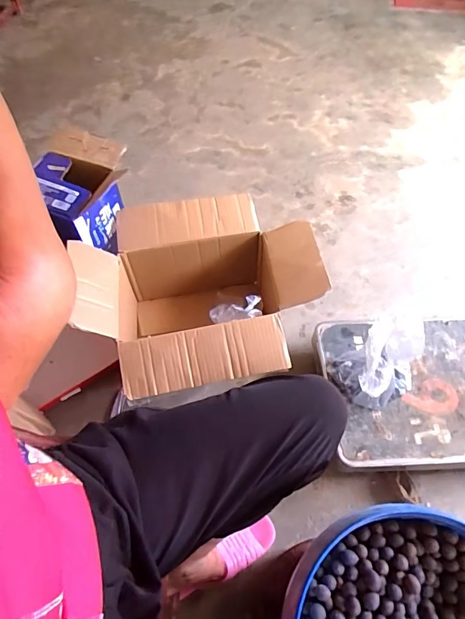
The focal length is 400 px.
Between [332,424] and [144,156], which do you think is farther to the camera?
[144,156]

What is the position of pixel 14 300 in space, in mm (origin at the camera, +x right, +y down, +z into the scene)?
(-127, -5, 232)

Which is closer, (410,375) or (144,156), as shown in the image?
(410,375)

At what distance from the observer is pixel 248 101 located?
1575mm

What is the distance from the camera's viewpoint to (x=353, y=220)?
47.08 inches

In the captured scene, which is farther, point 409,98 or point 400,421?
point 409,98

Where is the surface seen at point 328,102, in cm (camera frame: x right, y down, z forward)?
(36.9, -79.4, 152.7)

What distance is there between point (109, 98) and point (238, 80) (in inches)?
20.71

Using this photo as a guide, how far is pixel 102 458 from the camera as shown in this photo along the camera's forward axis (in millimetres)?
454

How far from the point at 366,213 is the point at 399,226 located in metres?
0.104

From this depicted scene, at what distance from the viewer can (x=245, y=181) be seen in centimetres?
130.9

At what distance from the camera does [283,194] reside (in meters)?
1.262

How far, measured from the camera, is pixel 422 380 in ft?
2.703

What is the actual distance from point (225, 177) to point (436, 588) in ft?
3.882

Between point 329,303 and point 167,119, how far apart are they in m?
0.971

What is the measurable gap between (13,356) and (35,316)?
0.027 metres

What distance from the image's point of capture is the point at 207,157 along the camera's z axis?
4.467 feet

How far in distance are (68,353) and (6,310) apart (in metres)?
0.799

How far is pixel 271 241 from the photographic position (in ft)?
2.921

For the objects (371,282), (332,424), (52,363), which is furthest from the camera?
(371,282)

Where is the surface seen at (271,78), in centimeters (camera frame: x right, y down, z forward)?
(16.2, -95.5, 164.3)

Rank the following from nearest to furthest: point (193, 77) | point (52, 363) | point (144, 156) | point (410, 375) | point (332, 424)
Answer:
1. point (332, 424)
2. point (410, 375)
3. point (52, 363)
4. point (144, 156)
5. point (193, 77)

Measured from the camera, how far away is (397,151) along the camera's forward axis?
4.488 ft
